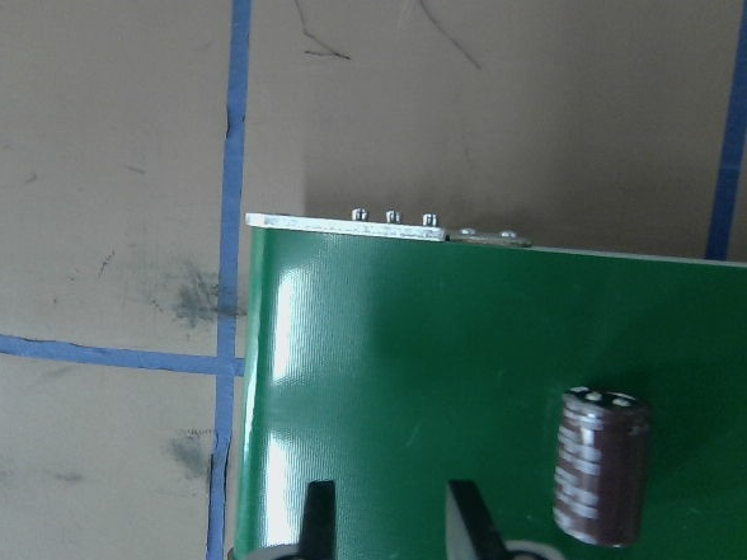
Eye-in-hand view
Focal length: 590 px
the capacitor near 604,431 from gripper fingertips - 9.8 cm.
